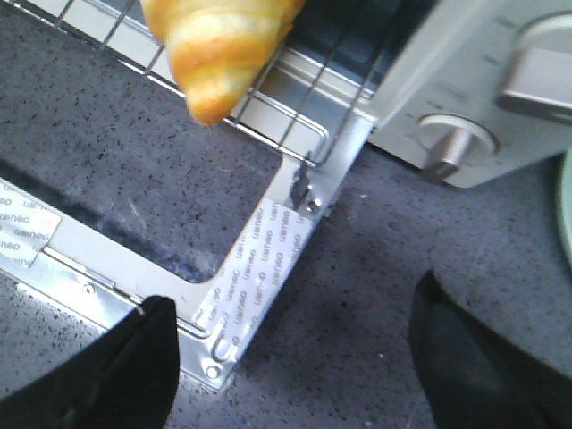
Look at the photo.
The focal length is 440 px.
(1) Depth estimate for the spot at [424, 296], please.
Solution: Maybe 107mm.
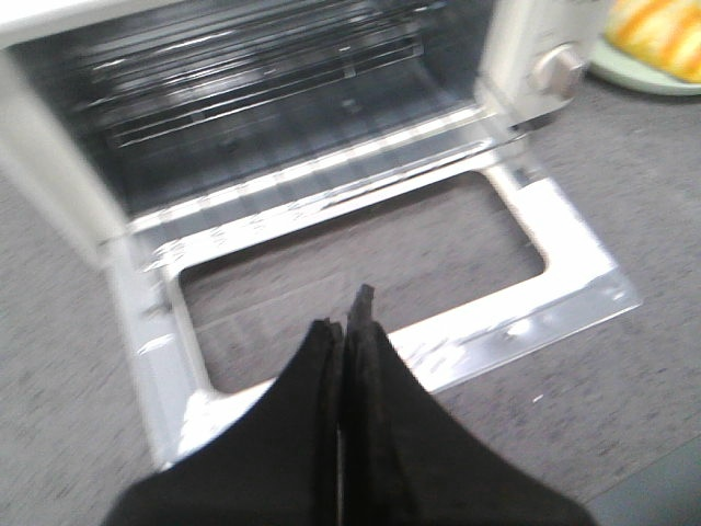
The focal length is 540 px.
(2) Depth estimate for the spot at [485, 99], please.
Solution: Maybe 382mm.
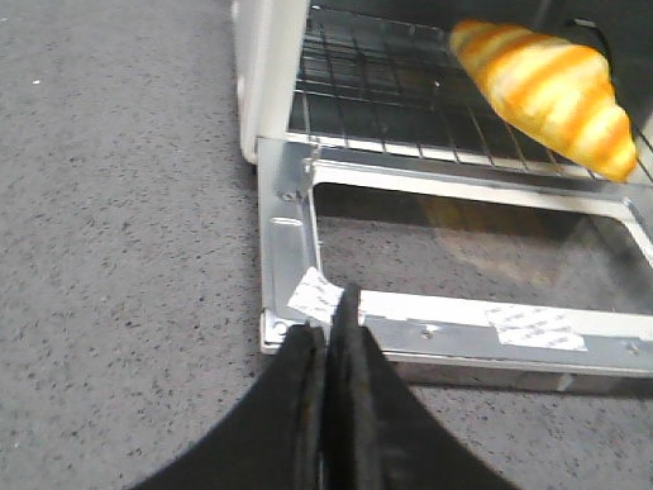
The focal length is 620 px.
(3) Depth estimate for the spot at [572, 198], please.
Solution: Maybe 431mm.
